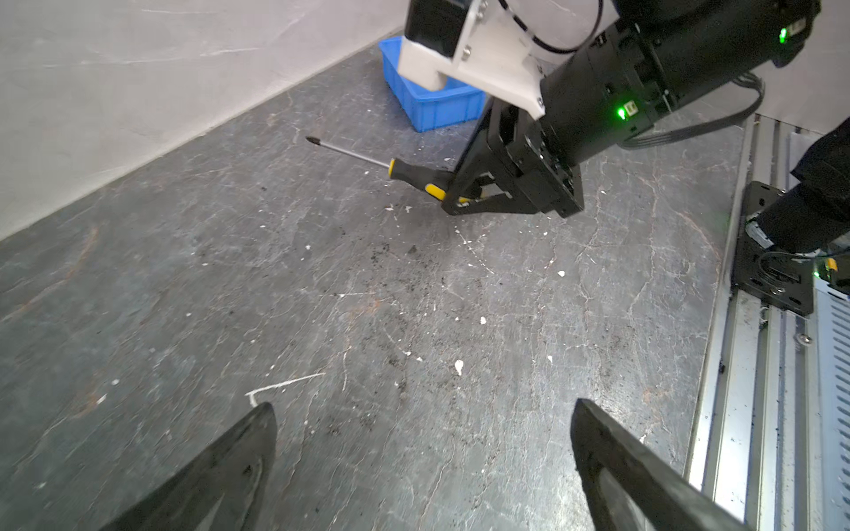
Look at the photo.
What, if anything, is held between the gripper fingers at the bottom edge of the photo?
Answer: Nothing; they are empty.
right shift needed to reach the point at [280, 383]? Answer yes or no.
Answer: no
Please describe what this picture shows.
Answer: A black robotic arm holds a screwdriver above a worn grey surface, with a blue plastic bin behind it, a metal rail along the right side, and the dark tips of another gripper at the bottom edge.
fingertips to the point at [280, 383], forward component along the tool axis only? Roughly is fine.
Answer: 0.14 metres
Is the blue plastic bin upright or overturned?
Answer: The blue plastic bin is upright.
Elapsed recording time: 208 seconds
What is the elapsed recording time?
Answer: The elapsed recording time is 208 seconds.
